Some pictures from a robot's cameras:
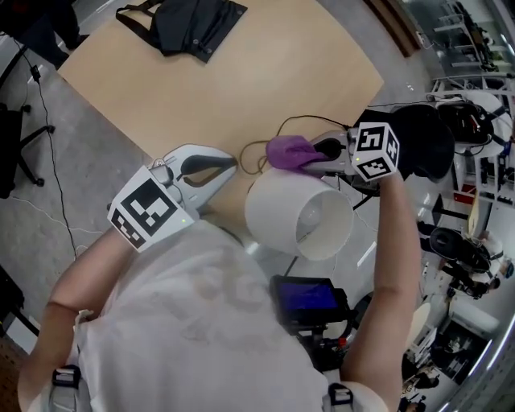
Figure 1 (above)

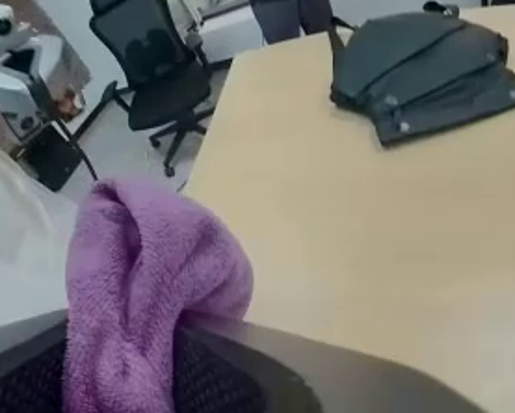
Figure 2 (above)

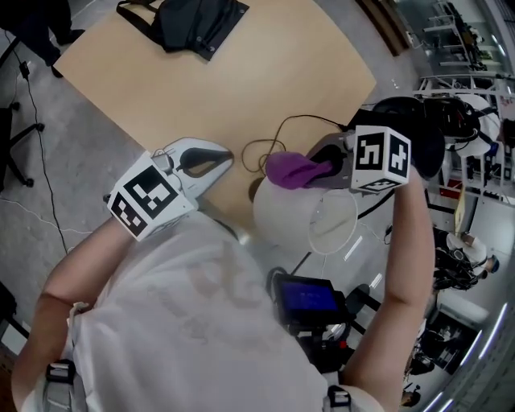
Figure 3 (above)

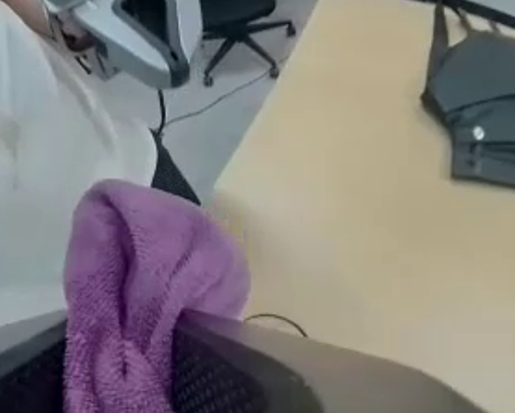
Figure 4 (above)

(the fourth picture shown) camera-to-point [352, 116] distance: 0.51m
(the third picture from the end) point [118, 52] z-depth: 1.49m
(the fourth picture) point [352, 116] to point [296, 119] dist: 0.10m
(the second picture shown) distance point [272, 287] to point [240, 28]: 2.24m
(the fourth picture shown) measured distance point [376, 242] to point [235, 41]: 1.47m
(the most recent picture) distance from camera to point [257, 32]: 1.71m
